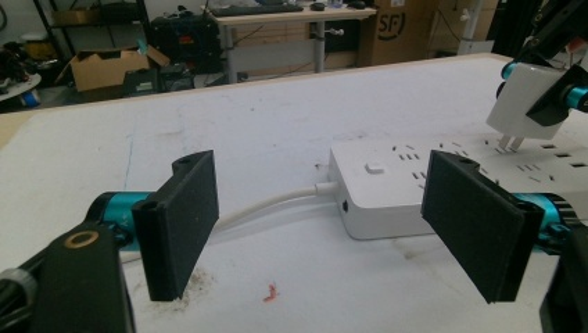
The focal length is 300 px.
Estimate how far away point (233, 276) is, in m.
0.186
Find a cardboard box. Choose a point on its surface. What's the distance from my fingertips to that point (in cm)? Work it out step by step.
Where the fingertips would meet: at (319, 186), depth ≈ 11.4 cm
Cardboard box: at (394, 31), depth ≈ 247.0 cm
Ahead = object depth - fingertip depth = 247.0 - 11.4 = 235.6 cm
Right of the fingertips ≈ 81.6 cm
Down from the fingertips ≈ -112.3 cm
Distance = √(ahead² + right² + down²) = √(235.6² + 81.6² + (-112.3)²) = 273.5 cm
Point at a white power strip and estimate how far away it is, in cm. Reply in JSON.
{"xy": [376, 168], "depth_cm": 22.4}
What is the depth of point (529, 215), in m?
0.065
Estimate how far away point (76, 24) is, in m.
2.450
